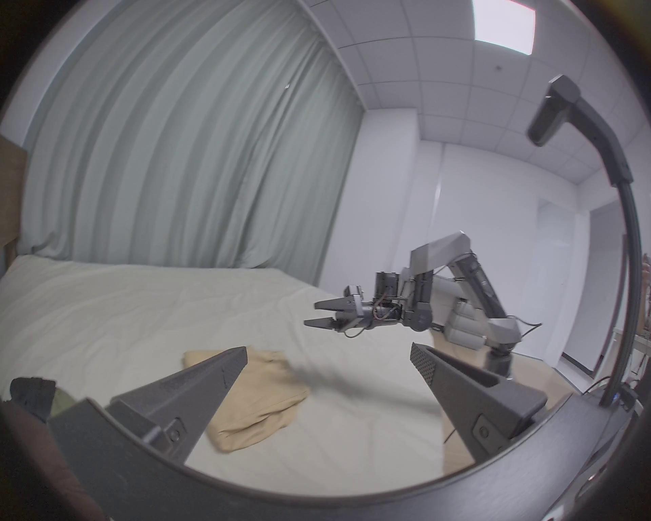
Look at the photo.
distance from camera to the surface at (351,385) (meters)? It's roughly 0.435 meters from the lens.
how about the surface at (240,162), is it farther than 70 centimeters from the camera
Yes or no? Yes
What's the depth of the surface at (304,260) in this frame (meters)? Looks like 2.035 meters.
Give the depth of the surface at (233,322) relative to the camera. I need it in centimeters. Around 58.3 centimeters.
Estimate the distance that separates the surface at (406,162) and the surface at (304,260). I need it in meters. It's about 1.755 meters.
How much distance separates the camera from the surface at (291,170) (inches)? 58.3 inches from the camera.
